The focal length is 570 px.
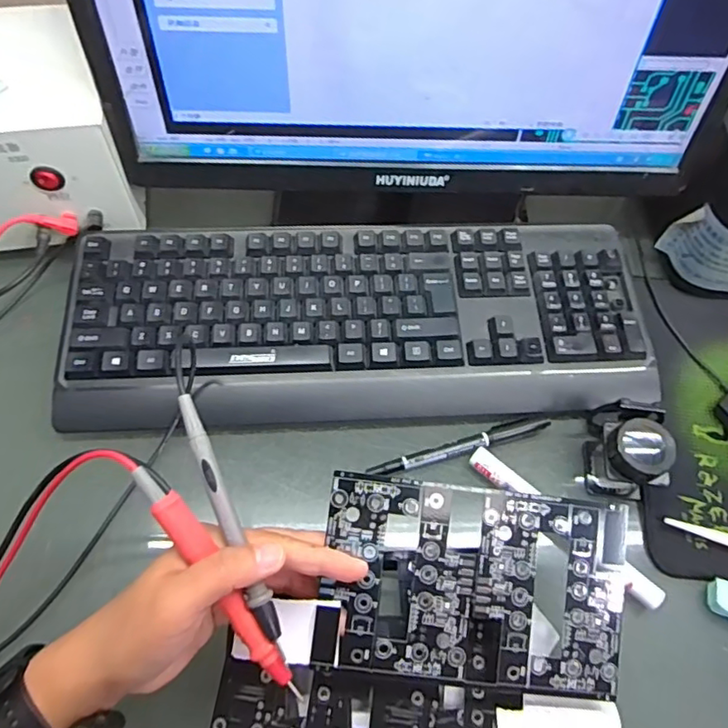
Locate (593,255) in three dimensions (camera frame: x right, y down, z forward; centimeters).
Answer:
(18.3, -8.7, 45.4)

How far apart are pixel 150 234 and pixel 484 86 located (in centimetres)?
27.2

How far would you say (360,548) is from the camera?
1.010 ft

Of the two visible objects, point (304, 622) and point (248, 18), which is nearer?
point (304, 622)

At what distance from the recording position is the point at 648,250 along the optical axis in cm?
50.5

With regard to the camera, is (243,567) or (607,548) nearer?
(243,567)

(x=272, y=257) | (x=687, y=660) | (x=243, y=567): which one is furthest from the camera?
(x=272, y=257)

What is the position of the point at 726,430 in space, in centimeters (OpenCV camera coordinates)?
(27.1, 5.0, 42.6)

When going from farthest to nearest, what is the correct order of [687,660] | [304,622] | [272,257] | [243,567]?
[272,257] → [687,660] → [304,622] → [243,567]

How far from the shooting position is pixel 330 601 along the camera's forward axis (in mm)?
304

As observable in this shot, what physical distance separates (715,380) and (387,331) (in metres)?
0.258

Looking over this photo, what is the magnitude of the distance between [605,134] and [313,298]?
0.805 feet

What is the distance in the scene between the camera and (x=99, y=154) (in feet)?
1.341

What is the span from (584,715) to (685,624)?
9.7 centimetres

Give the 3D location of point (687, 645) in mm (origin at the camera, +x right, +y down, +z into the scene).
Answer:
(201, 175, 354)

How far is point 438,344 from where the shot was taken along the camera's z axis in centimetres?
41.6

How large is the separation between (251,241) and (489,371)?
8.21 inches

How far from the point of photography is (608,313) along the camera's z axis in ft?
1.434

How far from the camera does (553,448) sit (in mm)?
417

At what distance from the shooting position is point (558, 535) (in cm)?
31.5

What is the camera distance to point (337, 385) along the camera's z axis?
0.413 m

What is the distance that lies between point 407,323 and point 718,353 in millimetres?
258

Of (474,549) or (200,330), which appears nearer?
(474,549)
